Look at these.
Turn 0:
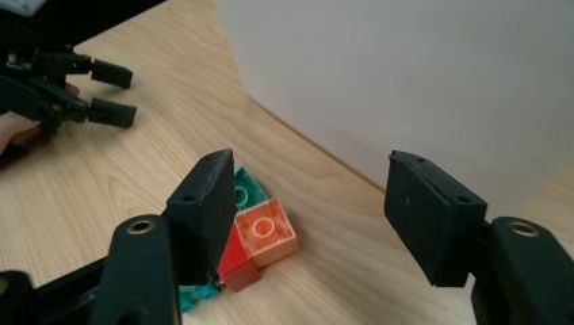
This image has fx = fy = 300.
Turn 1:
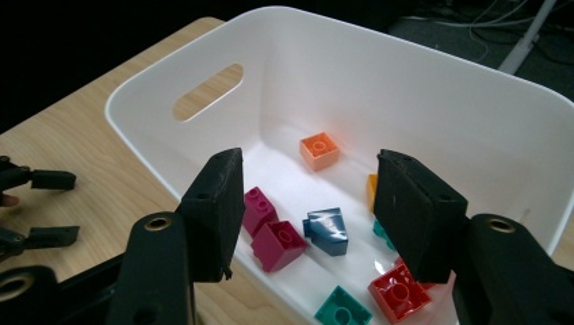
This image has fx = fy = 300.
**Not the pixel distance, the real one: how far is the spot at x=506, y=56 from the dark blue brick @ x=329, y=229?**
64.1 inches

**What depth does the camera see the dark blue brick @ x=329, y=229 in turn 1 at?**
10.0 inches

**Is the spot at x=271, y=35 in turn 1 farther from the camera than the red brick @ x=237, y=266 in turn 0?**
yes

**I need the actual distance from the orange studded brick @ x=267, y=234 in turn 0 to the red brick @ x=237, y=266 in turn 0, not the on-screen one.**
1.0 inches

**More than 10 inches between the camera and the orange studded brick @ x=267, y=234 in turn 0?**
no

